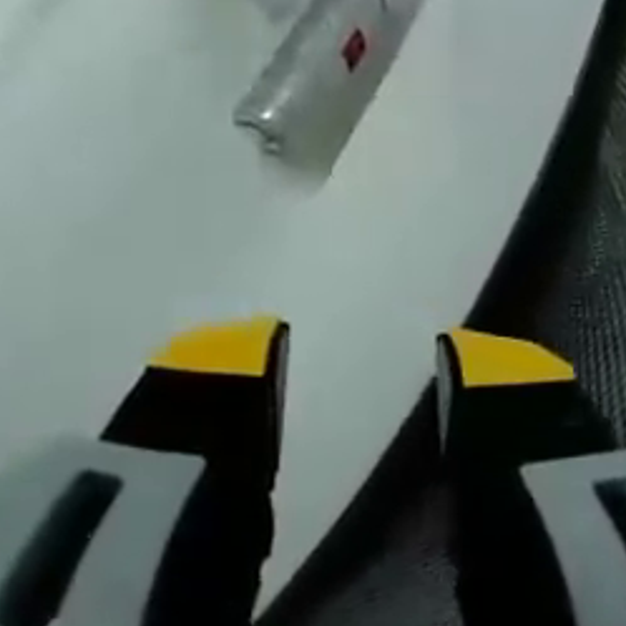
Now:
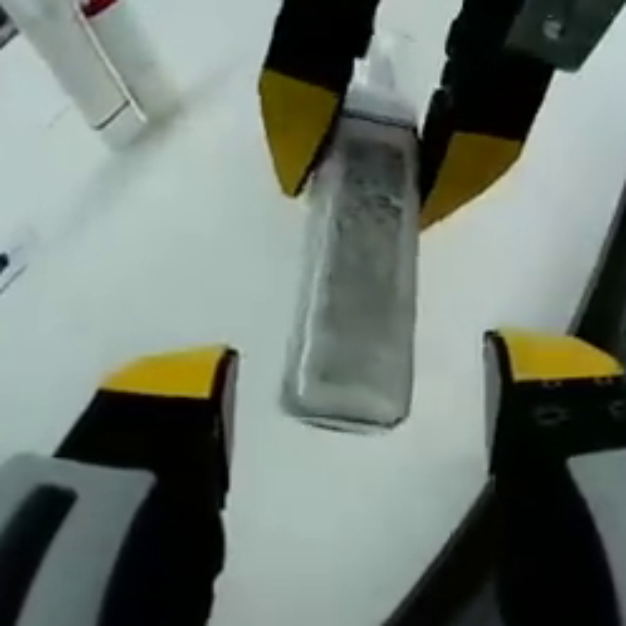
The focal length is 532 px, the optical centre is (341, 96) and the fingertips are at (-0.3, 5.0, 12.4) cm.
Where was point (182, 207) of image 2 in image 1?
[120, 20]
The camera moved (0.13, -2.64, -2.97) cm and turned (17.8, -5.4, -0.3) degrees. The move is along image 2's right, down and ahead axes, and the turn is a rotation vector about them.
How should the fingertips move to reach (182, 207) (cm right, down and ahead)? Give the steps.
Match in image 1: (120, 20)
Lens distortion: too large to triangulate
Depth by eye ≈ 35.6 cm
Right of the camera ≈ -11.1 cm
Down from the camera ≈ 7.8 cm
From the fingertips = (right, down, depth) - fingertips = (-11.1, 7.8, 35.6) - (-0.3, 5.0, 12.4) = (-10.8, 2.8, 23.2) cm
Would the fingertips close on that exact spot? no
